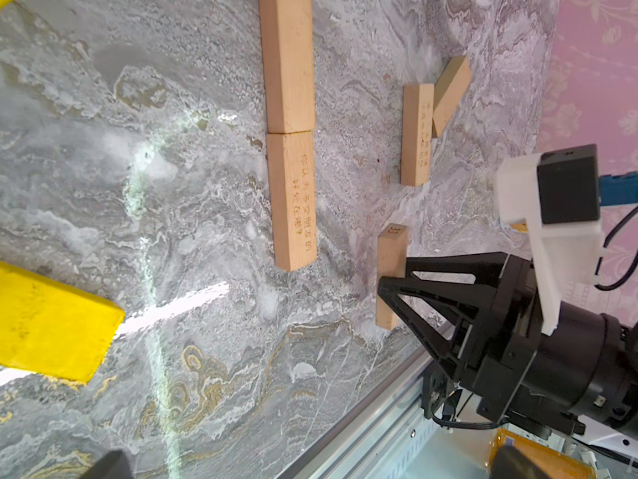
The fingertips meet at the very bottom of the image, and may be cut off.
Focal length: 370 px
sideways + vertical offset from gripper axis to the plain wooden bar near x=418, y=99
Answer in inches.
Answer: Right by 3.3 in / up by 2.3 in.
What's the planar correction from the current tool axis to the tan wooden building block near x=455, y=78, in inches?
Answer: Right by 5.0 in / up by 2.7 in.
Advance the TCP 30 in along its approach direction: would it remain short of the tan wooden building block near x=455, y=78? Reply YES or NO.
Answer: NO.
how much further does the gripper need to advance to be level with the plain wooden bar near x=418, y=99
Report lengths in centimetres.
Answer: 24.9 cm.
